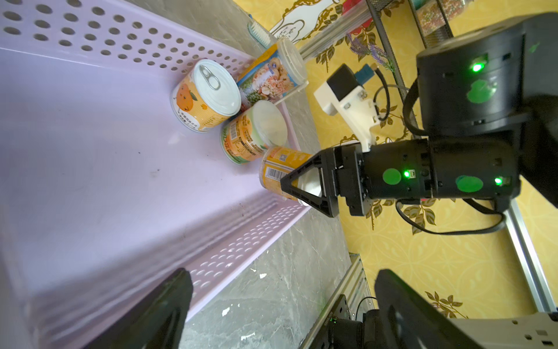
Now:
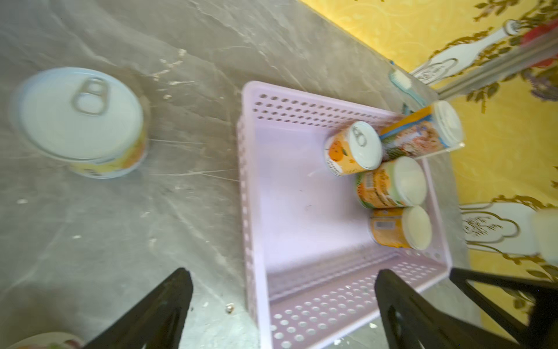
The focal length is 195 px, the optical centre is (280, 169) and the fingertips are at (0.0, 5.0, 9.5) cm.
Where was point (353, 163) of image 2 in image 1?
[207, 109]
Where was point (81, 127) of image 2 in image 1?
out of view
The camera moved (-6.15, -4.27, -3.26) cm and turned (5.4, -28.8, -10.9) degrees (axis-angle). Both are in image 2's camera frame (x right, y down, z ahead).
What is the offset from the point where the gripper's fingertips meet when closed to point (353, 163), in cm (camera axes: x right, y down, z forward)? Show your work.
In image 1: (207, 109)
Lens distortion: small
Without the rotation = (207, 109) rotated by (-5.4, 28.8, 10.9) degrees = (318, 128)
Disparity in x = 318 − 353 = -35 px
Pixels from centre = 318 − 280 = 38 px
Depth = (focal length × move right − pixels from centre × move ahead) / disparity = (195 × (-6.15) − 38 × (-3.26)) / (-35) = (-1199.25 − (-123.88)) / (-35) = -1075.37 / (-35) = 30.7 cm
Right of the camera ≈ 11.5 cm
Down from the camera ≈ -0.8 cm
From the fingertips = (right, down, depth) − fingertips = (11.5, -0.8, 30.7) − (0.0, 5.0, 9.5) = (11.5, -5.8, 21.2) cm
Between the fingers? no
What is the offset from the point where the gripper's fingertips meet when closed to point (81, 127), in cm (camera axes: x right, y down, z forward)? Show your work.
In image 1: out of view, so can't triangulate
Depth ≈ 15.3 cm
Right of the camera ≈ -15.7 cm
Down from the camera ≈ -3.1 cm
From the fingertips = (right, down, depth) − fingertips = (-15.7, -3.1, 15.3) − (0.0, 5.0, 9.5) = (-15.7, -8.1, 5.8) cm
Between the fingers? no
